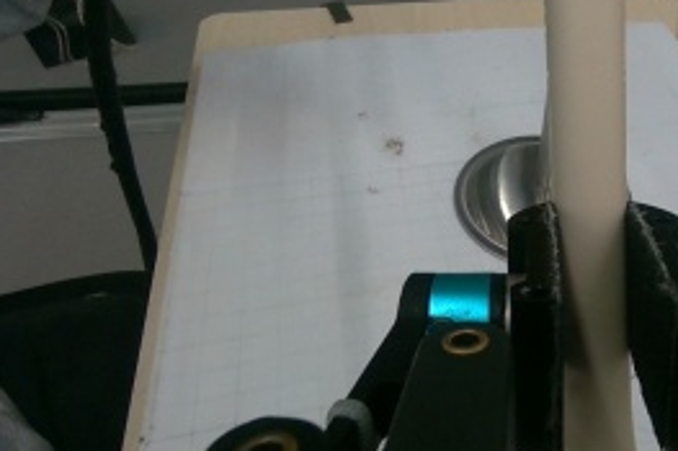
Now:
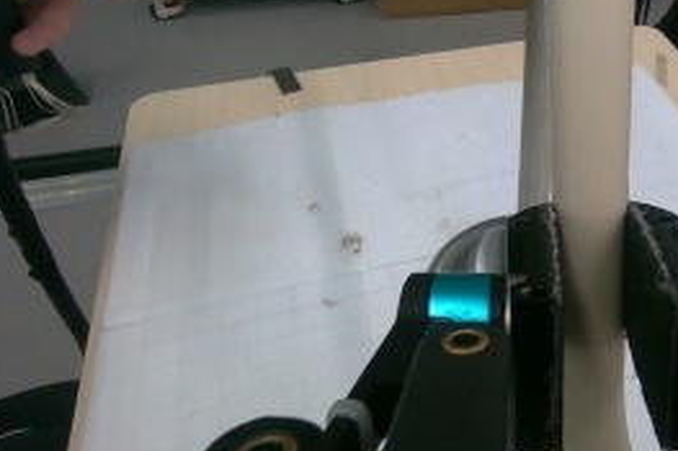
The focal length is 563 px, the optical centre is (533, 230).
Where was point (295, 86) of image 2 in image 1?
[346, 17]
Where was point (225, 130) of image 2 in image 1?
[285, 46]
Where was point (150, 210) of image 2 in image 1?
[220, 105]
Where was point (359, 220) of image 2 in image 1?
[401, 128]
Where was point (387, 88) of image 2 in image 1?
[430, 25]
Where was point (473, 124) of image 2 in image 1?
[506, 60]
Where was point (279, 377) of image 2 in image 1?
[329, 242]
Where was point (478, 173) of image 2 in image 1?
[508, 100]
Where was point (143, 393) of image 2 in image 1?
[215, 244]
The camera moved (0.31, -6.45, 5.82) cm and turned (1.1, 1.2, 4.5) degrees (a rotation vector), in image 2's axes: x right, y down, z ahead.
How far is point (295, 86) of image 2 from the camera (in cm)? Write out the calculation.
Match in image 1: (346, 17)
Lens distortion: small
Without the rotation = (346, 17) rotated by (-1.1, -1.2, -4.5) degrees = (318, 43)
Shift in y = 43 − 86 = -43 px
Pixels from centre = 43 − 230 = -187 px
Depth = (focal length × move down − pixels from centre × move ahead) ÷ shift = (563 × (-6.45) − (-187) × 5.82) ÷ (-43) = (-3631.35 − (-1088.34)) ÷ (-43) = -2543.01 ÷ (-43) = 59.1 cm
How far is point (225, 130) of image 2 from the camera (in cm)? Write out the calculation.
Match in image 1: (285, 46)
Lens distortion: small
Without the rotation = (285, 46) rotated by (-1.1, -1.2, -4.5) degrees = (259, 77)
Shift in y = 77 − 130 = -53 px
Pixels from centre = 77 − 230 = -153 px
Depth = (focal length × move down − pixels from centre × move ahead) ÷ shift = (563 × (-6.45) − (-153) × 5.82) ÷ (-53) = (-3631.35 − (-890.46)) ÷ (-53) = -2740.89 ÷ (-53) = 51.7 cm
